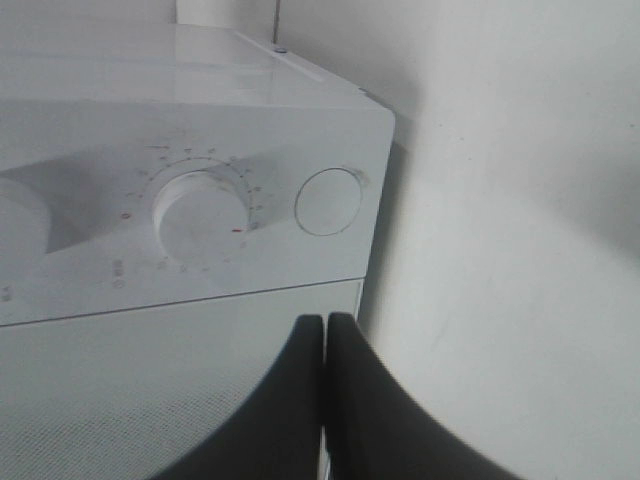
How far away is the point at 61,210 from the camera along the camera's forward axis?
19.7 cm

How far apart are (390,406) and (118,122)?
0.518ft

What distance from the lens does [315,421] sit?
76mm

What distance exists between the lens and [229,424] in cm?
7.3

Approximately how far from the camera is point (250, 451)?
2.56 inches

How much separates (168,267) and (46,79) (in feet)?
0.30

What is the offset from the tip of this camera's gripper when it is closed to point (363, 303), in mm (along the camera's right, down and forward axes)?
(27, 21, 194)

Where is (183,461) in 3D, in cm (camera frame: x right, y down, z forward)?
(-1.7, 3.0, 6.3)

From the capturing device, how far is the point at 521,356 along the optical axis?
0.20 m

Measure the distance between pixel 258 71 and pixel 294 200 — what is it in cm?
9.0

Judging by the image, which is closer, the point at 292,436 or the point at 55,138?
the point at 292,436

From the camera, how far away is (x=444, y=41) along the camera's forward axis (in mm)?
231

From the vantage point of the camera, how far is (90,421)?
0.25m

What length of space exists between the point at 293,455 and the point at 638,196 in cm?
13.5

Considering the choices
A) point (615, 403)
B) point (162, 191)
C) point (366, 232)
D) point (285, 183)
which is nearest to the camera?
point (615, 403)

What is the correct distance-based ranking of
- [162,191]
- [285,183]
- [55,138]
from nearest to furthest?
[55,138]
[162,191]
[285,183]

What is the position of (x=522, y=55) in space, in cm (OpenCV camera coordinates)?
(7.6, -6.2, 18.9)

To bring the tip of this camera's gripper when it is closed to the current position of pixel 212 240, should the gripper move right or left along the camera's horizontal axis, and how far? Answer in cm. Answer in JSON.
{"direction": "left", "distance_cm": 4.5}

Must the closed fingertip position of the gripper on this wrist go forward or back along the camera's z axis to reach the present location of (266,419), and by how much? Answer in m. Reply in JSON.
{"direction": "back", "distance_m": 0.046}

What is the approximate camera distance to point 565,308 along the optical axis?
0.17 meters

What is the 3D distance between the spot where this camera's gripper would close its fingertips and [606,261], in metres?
0.10

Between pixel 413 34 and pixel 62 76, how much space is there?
16.4 centimetres

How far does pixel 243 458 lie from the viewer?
0.207ft

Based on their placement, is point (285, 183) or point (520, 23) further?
point (285, 183)

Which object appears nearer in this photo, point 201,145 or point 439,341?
point 201,145

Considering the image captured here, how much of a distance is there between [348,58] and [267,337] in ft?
0.59

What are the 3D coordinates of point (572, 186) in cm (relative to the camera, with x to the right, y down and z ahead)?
(8.6, -1.2, 17.1)
